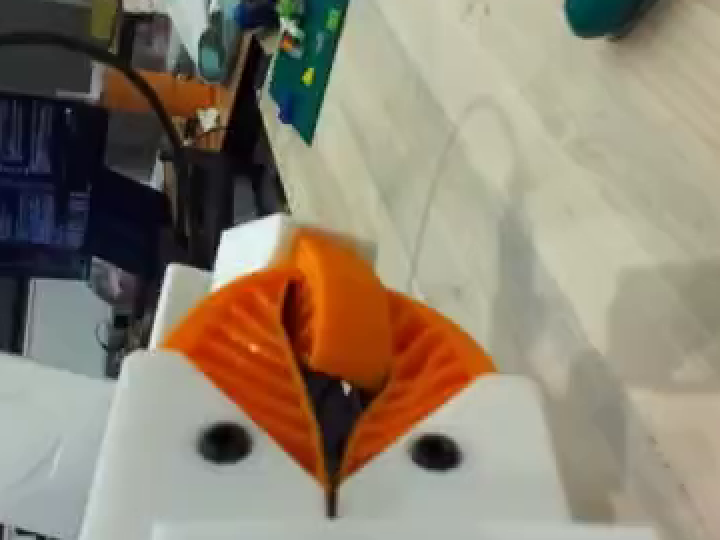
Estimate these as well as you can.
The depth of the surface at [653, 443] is 29.0 centimeters.
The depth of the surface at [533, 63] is 37.8 centimeters.
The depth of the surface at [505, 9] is 40.5 centimeters.
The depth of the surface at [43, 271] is 230.8 centimeters.
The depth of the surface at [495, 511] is 13.0 centimeters.
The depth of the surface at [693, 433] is 27.5 centimeters.
